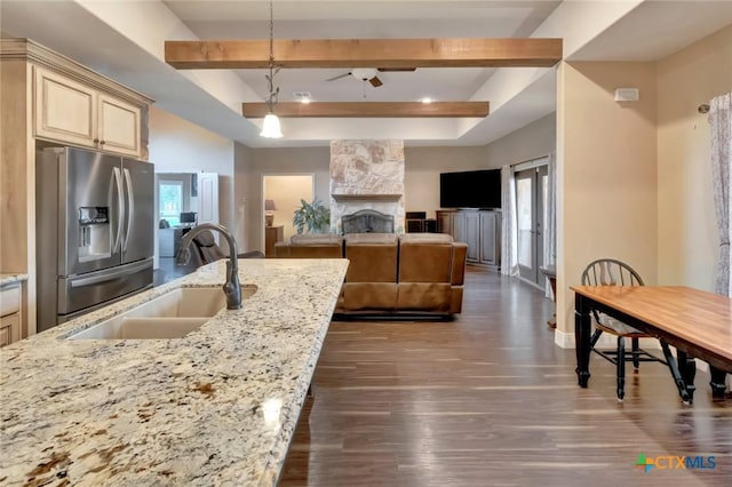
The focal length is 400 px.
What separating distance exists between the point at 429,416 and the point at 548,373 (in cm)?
125

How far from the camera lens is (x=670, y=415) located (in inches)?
100.0

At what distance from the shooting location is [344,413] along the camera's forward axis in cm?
259

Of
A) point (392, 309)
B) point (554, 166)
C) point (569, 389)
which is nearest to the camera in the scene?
point (569, 389)

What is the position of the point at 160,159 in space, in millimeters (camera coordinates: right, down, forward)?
(-4390, -1798, 8594)

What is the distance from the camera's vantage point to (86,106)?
288cm

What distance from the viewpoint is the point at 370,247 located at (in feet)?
15.6

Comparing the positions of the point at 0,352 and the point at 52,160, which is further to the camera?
the point at 52,160

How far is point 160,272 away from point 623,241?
749cm

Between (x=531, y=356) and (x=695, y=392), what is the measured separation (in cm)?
113

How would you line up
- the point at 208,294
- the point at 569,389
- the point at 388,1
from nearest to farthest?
the point at 208,294 → the point at 569,389 → the point at 388,1

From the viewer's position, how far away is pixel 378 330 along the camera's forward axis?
4406 mm

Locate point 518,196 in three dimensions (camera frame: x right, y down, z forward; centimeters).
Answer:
(291, -91, 766)

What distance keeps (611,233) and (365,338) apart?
8.35 ft

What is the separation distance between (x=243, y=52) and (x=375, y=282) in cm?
279

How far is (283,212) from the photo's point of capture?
41.6ft

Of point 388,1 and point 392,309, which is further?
point 392,309

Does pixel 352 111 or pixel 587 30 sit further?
pixel 352 111

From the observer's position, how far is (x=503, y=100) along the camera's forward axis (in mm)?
5453

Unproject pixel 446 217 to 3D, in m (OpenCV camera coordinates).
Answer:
(1.86, -0.59, 9.25)

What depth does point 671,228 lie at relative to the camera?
11.7 feet

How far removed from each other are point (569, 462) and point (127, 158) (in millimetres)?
3662

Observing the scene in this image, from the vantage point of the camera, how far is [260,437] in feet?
2.18
